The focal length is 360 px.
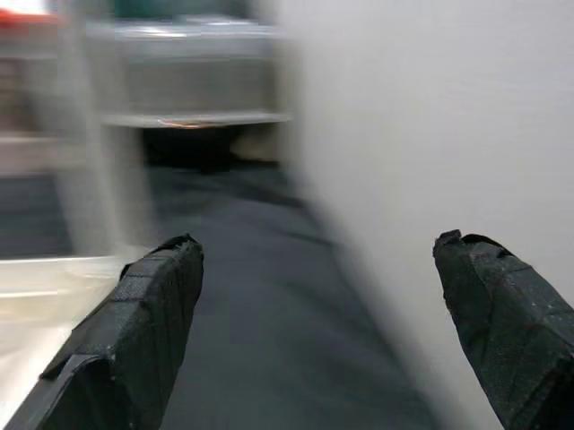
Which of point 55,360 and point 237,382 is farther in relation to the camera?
point 237,382

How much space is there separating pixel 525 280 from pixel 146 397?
7.9cm

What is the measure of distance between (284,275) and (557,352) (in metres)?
0.308

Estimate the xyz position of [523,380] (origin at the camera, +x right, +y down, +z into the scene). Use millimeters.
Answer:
(45, 32, 69)

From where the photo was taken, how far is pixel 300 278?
35.9 cm

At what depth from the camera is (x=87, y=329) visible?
0.064m

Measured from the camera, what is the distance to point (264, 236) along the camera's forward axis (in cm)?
43.4

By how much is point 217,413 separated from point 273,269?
170 mm

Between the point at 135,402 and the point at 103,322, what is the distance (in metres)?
0.016

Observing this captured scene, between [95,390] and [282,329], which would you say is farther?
[282,329]

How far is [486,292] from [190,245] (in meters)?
0.073

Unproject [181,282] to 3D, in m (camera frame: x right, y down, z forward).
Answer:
(-0.026, 0.017, 0.088)

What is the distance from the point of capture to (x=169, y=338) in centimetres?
7.8

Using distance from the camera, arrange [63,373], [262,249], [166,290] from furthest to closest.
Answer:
1. [262,249]
2. [166,290]
3. [63,373]

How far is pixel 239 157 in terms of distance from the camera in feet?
2.353

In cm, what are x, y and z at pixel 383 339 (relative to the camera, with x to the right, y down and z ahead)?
(7.5, 10.2, 28.7)

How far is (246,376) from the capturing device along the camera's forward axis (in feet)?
0.794

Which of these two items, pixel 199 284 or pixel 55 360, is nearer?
pixel 55 360

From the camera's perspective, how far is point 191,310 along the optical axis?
94 mm

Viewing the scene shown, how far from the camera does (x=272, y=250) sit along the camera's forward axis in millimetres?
405

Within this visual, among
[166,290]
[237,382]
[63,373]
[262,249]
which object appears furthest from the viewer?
[262,249]

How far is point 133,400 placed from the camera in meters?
0.065

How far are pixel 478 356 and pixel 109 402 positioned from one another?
0.077m
